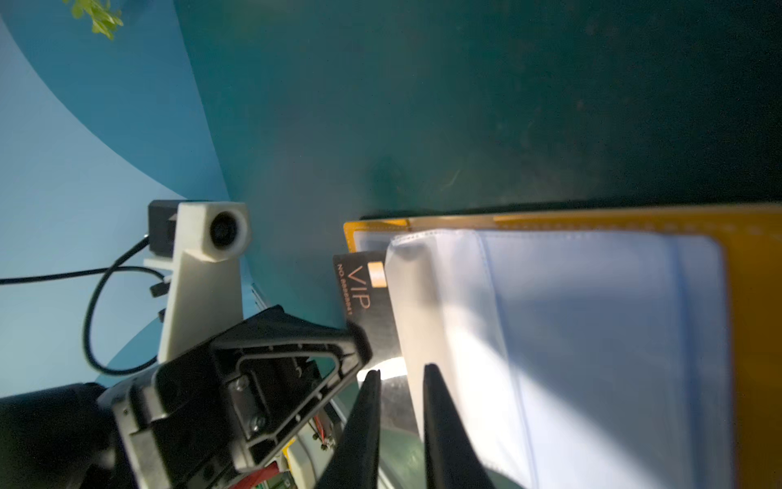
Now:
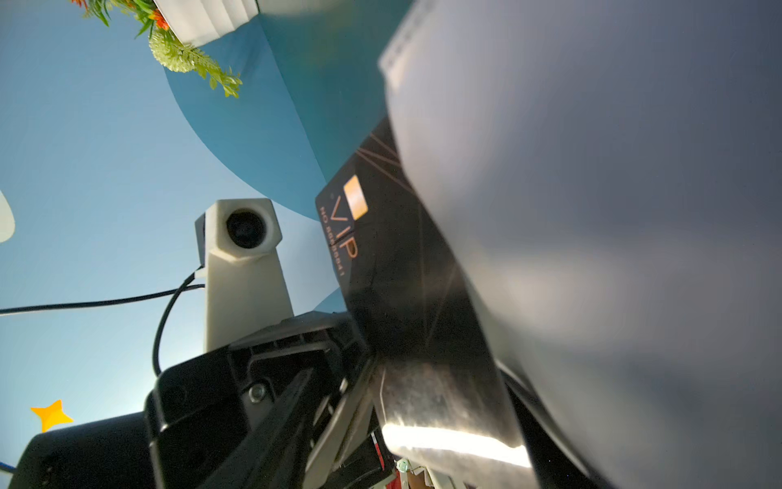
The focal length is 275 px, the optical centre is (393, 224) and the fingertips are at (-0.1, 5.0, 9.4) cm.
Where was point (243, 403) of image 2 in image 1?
[228, 391]
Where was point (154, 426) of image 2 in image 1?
[140, 415]
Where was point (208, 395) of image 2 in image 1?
[197, 386]
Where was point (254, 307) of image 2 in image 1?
[214, 304]
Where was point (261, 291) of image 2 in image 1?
[222, 290]
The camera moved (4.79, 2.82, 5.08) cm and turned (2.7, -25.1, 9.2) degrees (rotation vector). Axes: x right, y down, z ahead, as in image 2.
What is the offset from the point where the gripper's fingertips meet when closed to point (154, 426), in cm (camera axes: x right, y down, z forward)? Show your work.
Same point in image 1: (140, 415)
Lens distortion: small
With the camera's turn undone = (140, 415) rotated by (-2.7, 25.1, -9.2) degrees = (327, 413)
Disparity in x = 327 - 154 = 173 px
Pixels from centre = 327 - 393 = -66 px
Depth = (focal length · move right - pixels from centre · move ahead) / disparity = (275 · 4.79 - (-66) · 5.08) / 173 = (1317.25 - (-335.28)) / 173 = 1652.53 / 173 = 9.6 cm
Right of the camera ≈ -8.3 cm
Down from the camera ≈ 6.6 cm
From the fingertips = (right, down, depth) - fingertips = (-8.3, 6.6, 9.6) - (-0.1, 5.0, 9.4) = (-8.2, 1.6, 0.2) cm
Would the fingertips close on that exact spot? no
